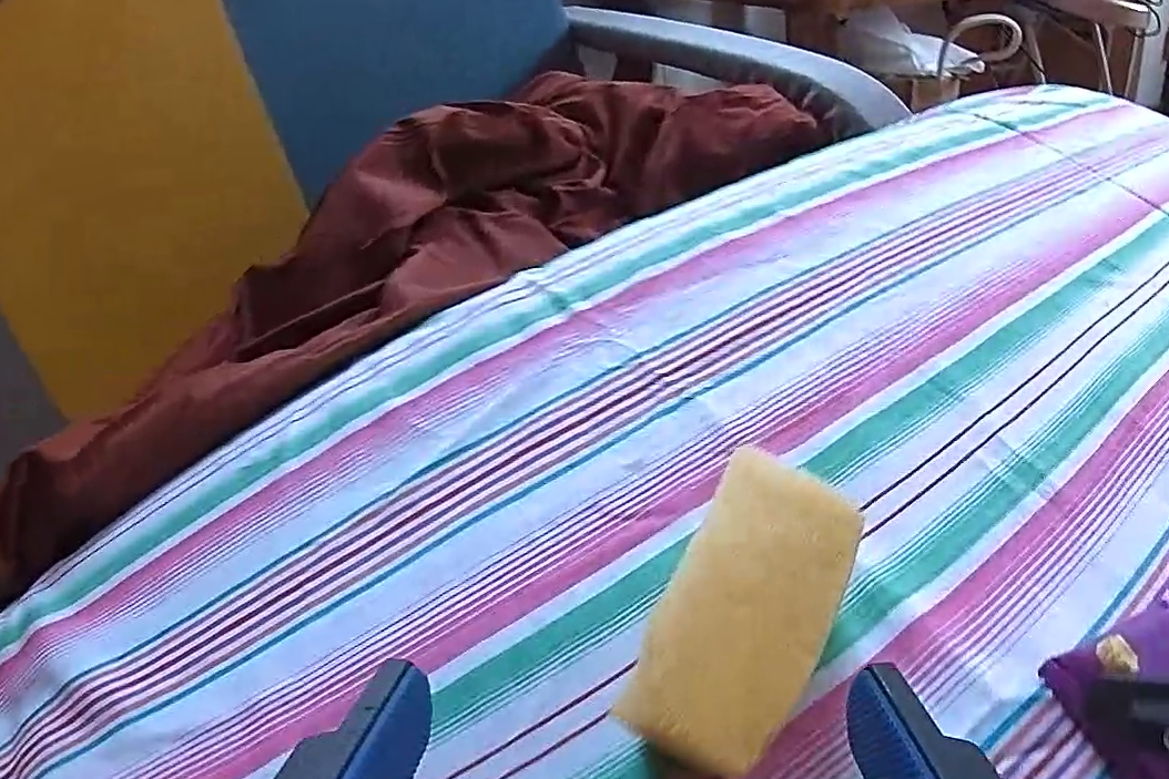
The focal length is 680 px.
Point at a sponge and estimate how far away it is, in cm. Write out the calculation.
Position in the image: (737, 632)
Opposite edges: (670, 580), (819, 654)
Size in pixels = √((819 − 670)² + (654 − 580)²) = 166 px
Real size ≈ 3.2 cm
Depth = focal length × real size ÷ size in pixels = 680 × 3.2 ÷ 166 = 13.1 cm
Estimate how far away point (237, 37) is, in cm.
50.3
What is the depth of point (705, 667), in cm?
12.2
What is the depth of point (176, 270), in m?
0.589
